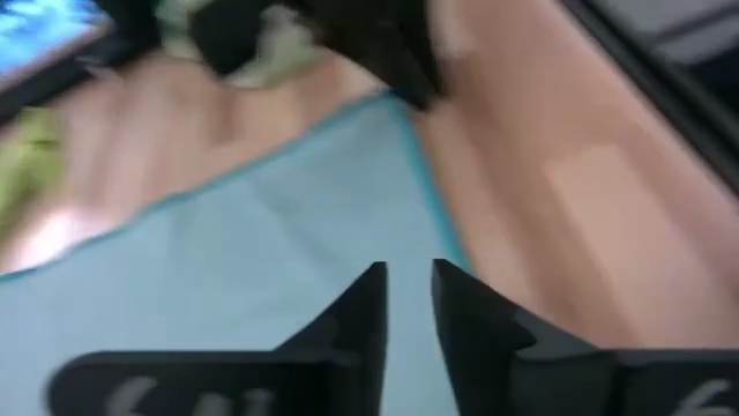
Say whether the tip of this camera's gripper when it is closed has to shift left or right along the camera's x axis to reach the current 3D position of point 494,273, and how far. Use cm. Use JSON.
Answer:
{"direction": "right", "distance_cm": 4.3}

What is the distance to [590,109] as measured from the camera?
186 mm

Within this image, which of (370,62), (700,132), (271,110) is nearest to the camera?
(700,132)

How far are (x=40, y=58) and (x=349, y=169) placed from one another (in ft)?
1.691

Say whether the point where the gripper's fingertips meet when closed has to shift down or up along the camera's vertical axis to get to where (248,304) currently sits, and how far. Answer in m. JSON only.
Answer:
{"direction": "down", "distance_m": 0.031}

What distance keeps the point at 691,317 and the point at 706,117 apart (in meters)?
0.092

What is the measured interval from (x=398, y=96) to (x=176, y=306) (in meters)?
0.186

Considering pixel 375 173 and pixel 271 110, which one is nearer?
pixel 375 173

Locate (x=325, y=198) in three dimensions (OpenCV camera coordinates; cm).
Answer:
(-2.8, -0.8, 22.1)

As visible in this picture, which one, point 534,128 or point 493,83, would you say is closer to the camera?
point 534,128

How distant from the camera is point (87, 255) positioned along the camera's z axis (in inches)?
11.02

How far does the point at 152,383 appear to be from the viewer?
3.5 centimetres

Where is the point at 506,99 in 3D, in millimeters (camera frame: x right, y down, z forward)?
(75, -63, 208)

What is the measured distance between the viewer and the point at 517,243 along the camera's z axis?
0.166 m

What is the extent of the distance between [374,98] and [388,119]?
2.4 centimetres

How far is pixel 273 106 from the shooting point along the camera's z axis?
0.941 feet

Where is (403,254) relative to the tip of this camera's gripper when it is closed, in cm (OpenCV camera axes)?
(0.5, 0.2, 7.5)

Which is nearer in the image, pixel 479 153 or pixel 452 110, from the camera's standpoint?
pixel 479 153

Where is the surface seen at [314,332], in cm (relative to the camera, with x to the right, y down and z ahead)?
(-1.0, 2.1, 6.4)

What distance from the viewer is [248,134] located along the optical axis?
280mm

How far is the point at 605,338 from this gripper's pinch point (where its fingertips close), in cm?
8.5

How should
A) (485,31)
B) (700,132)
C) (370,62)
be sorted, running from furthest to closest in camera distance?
(485,31) > (370,62) > (700,132)

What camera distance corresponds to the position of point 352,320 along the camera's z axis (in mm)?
68

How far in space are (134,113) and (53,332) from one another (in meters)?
0.215

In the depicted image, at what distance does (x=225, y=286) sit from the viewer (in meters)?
0.215

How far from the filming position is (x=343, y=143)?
0.238 meters

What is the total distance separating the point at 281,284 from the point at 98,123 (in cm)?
33.0
